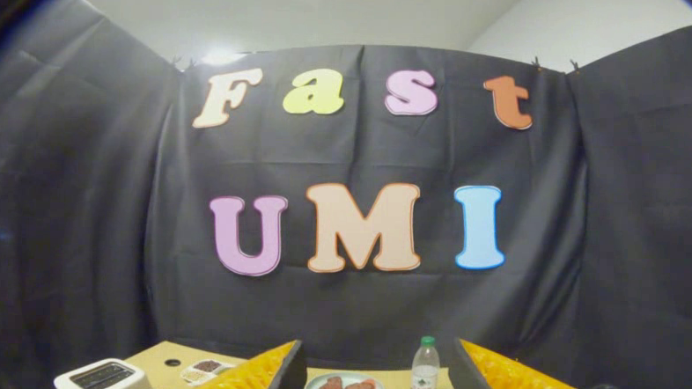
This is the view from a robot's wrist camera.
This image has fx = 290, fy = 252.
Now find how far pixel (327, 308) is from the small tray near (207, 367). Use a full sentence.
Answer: The straight-line distance between the small tray near (207, 367) and pixel (327, 308) is 46.3 cm.
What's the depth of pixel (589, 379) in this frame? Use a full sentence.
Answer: Pixel (589, 379) is at a depth of 54.0 cm.
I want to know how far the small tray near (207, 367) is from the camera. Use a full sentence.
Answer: Seen from the camera, the small tray near (207, 367) lies at a depth of 63.4 cm.
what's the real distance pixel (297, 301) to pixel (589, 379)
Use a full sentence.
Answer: The 3D distance between pixel (297, 301) and pixel (589, 379) comes to 116.9 cm.
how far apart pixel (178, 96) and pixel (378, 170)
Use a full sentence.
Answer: A string stretched from pixel (178, 96) to pixel (378, 170) would measure 104.6 cm.
